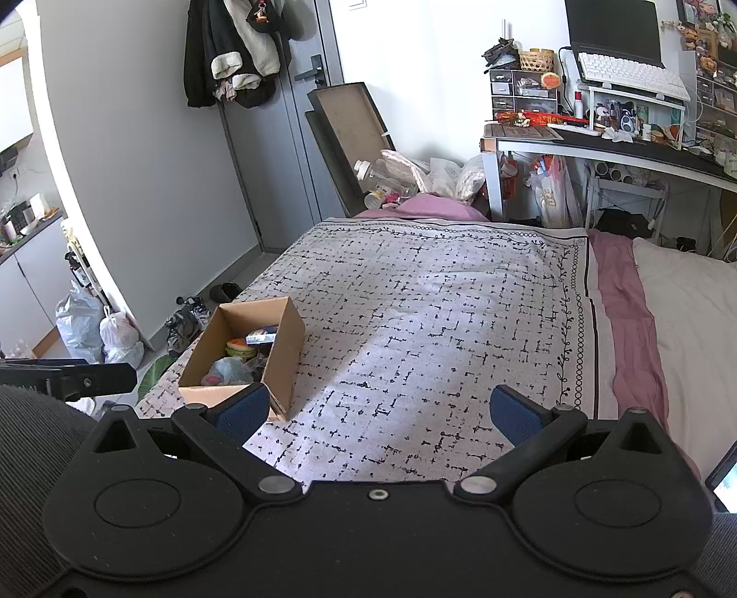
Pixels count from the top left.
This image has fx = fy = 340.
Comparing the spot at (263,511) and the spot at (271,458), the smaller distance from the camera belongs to the spot at (263,511).
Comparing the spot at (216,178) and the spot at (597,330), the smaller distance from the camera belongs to the spot at (597,330).
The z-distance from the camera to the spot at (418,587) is 34 mm.
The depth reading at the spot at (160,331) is 1434 mm.
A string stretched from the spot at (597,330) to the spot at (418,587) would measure 602 mm.
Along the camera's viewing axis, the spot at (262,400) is 118 mm out.
